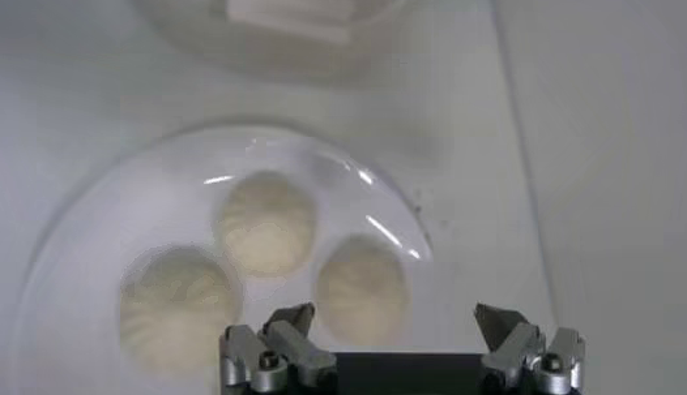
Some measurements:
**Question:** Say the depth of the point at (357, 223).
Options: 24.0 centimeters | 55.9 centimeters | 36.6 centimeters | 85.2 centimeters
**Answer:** 36.6 centimeters

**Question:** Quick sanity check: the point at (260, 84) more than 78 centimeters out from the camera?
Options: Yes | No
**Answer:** No

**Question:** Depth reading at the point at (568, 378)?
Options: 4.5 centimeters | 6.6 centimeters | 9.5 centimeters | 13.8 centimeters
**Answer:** 13.8 centimeters

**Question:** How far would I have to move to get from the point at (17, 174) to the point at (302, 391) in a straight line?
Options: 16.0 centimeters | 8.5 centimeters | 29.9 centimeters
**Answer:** 29.9 centimeters

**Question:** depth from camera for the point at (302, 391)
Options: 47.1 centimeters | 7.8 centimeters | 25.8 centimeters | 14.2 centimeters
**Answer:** 14.2 centimeters

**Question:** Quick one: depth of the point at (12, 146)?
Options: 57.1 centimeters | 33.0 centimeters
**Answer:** 33.0 centimeters

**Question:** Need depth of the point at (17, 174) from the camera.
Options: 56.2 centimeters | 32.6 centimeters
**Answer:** 32.6 centimeters

